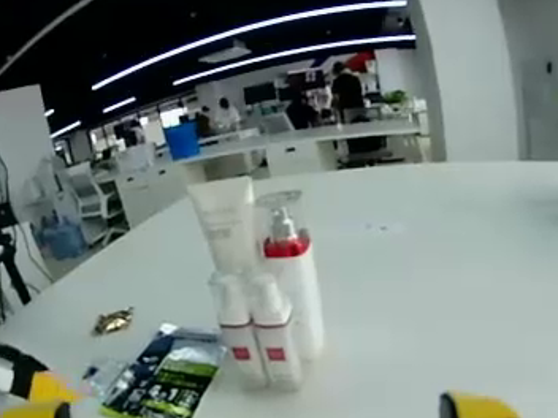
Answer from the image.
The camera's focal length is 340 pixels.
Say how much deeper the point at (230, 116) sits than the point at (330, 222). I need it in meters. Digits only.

4.49

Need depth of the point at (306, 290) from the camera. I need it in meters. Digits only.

0.28

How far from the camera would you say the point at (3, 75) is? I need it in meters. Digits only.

3.11

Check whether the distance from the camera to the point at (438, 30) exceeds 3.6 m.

No

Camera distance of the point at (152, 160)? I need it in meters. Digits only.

3.12

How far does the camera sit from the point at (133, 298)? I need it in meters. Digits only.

0.50

